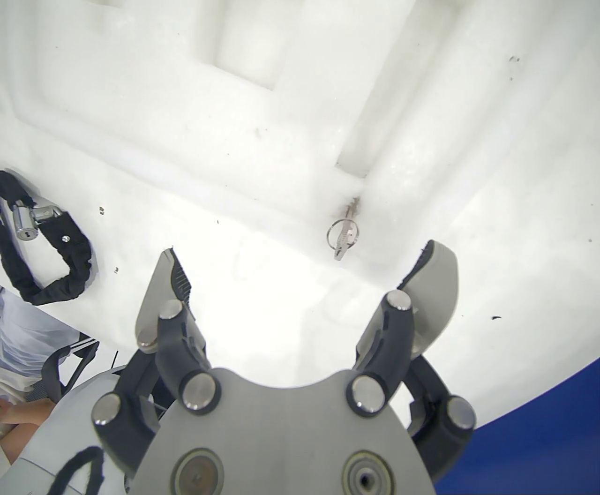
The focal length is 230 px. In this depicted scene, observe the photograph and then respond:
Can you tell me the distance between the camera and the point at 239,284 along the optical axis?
23.9cm

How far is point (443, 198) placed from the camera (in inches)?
5.75

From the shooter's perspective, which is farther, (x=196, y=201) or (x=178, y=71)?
(x=196, y=201)

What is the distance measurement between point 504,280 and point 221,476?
9.18 inches

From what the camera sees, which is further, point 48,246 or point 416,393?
point 48,246

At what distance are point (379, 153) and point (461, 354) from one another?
0.23 m

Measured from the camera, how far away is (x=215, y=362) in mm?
325

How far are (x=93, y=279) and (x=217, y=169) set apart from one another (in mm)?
274

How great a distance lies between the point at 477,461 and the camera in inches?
10.77

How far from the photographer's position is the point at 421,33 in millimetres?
101

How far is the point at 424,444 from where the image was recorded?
6.1 cm

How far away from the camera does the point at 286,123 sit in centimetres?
13.3

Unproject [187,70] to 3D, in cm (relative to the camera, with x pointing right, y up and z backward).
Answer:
(-6.2, 9.9, -12.6)

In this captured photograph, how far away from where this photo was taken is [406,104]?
0.390 ft

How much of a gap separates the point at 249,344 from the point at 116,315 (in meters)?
0.21

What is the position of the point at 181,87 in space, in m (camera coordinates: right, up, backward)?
(-0.069, 0.092, -0.133)

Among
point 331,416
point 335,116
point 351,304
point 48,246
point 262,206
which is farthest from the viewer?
point 48,246

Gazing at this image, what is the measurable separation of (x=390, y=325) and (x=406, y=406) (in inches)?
12.06

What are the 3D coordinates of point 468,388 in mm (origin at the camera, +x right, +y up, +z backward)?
(210, -181, -243)

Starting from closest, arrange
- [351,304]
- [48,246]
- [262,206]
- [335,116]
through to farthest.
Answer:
[335,116], [262,206], [351,304], [48,246]

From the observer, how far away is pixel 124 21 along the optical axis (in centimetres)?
11.5

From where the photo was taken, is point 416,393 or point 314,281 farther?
point 314,281

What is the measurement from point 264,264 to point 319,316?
3.29 inches
